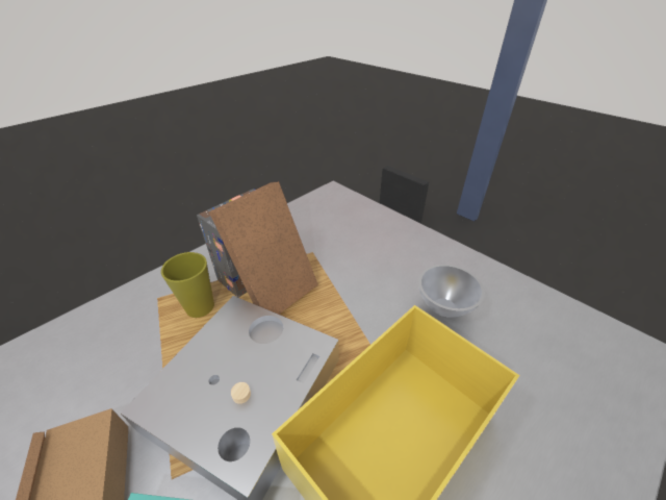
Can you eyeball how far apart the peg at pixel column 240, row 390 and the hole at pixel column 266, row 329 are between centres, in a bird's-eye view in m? 0.10 metres
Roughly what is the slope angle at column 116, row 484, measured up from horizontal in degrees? 90°
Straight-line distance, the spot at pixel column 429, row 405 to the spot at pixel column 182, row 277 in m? 0.43 metres
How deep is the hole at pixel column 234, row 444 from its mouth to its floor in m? 0.05 metres
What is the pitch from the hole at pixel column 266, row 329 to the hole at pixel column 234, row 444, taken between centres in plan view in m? 0.16 metres
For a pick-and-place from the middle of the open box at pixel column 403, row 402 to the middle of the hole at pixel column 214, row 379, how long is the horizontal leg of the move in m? 0.24 metres
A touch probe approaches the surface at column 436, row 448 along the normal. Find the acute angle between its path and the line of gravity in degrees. 0°
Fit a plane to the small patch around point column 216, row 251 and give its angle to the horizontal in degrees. 90°
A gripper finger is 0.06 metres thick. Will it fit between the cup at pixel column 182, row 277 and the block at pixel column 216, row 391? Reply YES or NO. NO
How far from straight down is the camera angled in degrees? 50°
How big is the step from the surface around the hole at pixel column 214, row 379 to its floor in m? 0.01 metres
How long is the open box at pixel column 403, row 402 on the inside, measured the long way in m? 0.23 metres
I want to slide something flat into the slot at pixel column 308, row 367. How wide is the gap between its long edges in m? 0.01 metres
